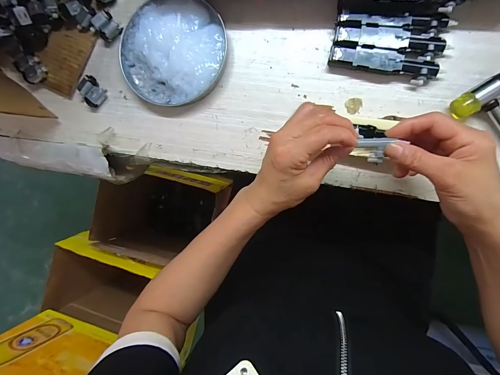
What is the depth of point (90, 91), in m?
0.384
